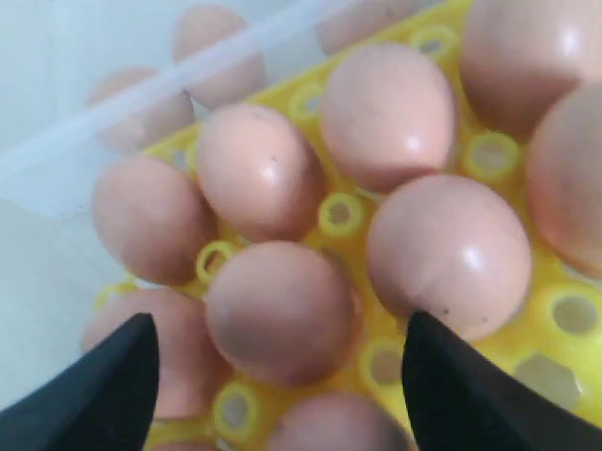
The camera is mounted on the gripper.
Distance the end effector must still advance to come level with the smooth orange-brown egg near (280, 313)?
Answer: around 0.4 inches
